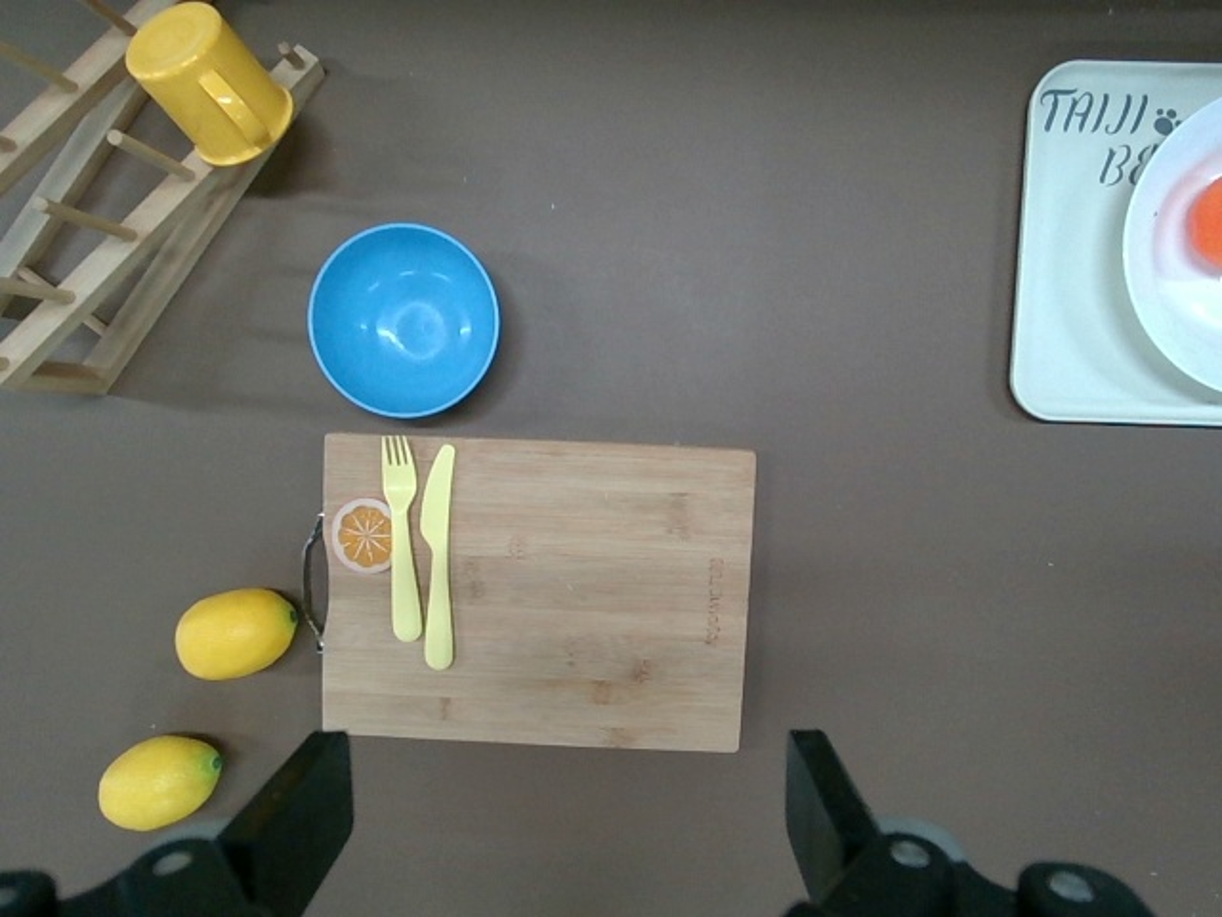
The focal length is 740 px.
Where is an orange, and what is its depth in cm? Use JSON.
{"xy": [363, 520], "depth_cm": 56.4}
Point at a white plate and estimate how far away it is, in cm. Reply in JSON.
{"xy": [1173, 285], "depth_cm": 56.1}
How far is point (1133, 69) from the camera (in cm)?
55.2
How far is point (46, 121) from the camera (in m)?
0.48
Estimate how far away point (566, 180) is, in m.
0.56
